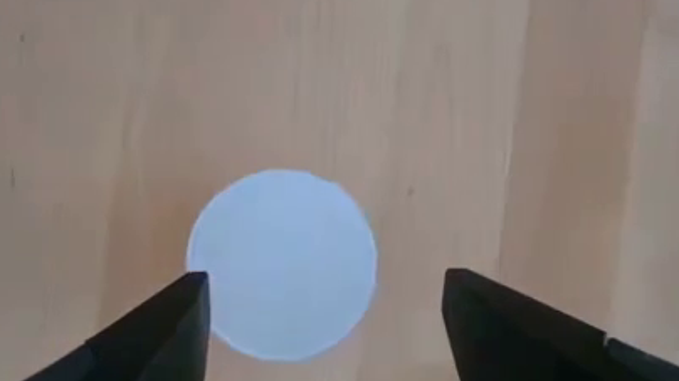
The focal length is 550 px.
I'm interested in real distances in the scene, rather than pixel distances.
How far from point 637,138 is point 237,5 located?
15.9 centimetres

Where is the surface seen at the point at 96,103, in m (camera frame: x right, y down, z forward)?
(-0.083, -0.030, 0.179)

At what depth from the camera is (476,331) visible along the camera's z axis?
0.095m

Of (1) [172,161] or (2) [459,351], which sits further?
(1) [172,161]

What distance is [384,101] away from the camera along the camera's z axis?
0.658ft

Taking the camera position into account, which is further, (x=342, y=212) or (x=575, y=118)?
(x=575, y=118)

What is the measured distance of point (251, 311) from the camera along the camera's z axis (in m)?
0.121

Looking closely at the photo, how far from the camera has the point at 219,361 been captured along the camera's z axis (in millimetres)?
186

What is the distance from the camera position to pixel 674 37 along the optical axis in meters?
0.226

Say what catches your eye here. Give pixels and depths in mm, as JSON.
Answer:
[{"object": "bottle", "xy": [283, 264], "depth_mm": 124}]

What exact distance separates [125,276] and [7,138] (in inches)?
2.40

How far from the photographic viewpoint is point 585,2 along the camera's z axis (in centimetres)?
21.8

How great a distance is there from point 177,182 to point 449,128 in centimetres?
10.0

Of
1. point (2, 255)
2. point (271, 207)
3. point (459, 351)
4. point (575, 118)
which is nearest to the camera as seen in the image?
point (459, 351)

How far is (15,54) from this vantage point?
174mm

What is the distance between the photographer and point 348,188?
0.197m

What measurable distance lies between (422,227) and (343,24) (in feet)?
0.258

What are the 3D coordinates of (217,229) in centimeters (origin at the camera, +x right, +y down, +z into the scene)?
(-2.8, 0.9, 12.2)
